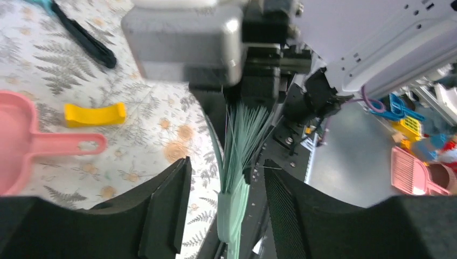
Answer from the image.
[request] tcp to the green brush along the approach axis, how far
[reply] 0.020 meters
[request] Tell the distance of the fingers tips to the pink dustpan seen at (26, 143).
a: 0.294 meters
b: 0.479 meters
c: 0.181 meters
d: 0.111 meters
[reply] a: 0.294 meters
